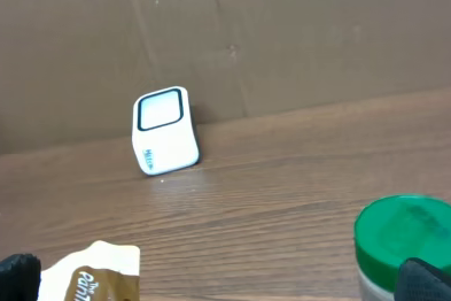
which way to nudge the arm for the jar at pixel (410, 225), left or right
Right
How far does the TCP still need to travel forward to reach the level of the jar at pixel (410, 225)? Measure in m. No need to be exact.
0.11 m
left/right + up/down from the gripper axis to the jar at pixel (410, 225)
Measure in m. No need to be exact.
Right 0.11 m, then down 0.07 m
